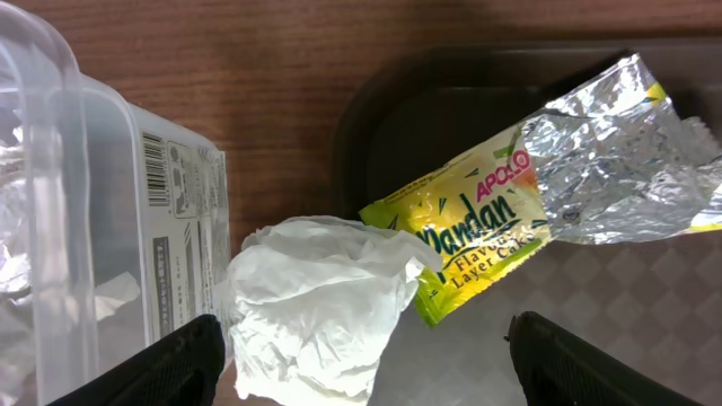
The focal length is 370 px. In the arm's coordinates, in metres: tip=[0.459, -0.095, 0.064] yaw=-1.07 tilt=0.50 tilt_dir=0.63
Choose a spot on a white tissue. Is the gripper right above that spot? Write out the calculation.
White tissue: at (324, 271)
Spot straight below the gripper: (364, 313)
Gap right in the image: about -0.013 m
Gap up in the image: about 0.013 m
Image right, in the arm's axes = (cos(yaw), sin(yaw)) = (cos(-1.07), sin(-1.07)) = (0.480, -0.877)
Image up, in the arm's axes = (-sin(yaw), cos(yaw)) = (0.877, 0.480)
Move = gap right * image right + gap up * image up = -0.013 * (0.480, -0.877) + 0.013 * (0.877, 0.480) = (0.005, 0.018) m
Goal = tip + move = (0.459, -0.095) + (0.005, 0.018) = (0.464, -0.077) m
Distance to move = sqrt(0.005^2 + 0.018^2) = 0.019 m
Lined up (within 0.02 m)? 0.019 < 0.02, so yes
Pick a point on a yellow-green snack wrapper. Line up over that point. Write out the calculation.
Yellow-green snack wrapper: at (469, 208)
Spot straight below the gripper: (364, 313)
Gap right in the image: about 0.039 m
Gap up in the image: about 0.033 m
Image right, in the arm's axes = (cos(yaw), sin(yaw)) = (cos(-1.07), sin(-1.07)) = (0.480, -0.877)
Image up, in the arm's axes = (-sin(yaw), cos(yaw)) = (0.877, 0.480)
Move = gap right * image right + gap up * image up = 0.039 * (0.480, -0.877) + 0.033 * (0.877, 0.480) = (0.048, -0.018) m
Goal = tip + move = (0.459, -0.095) + (0.048, -0.018) = (0.507, -0.113) m
Distance to move = sqrt(0.048^2 + (-0.018)^2) = 0.051 m
Lined up before the move (within 0.02 m)? 0.051 >= 0.02, so no
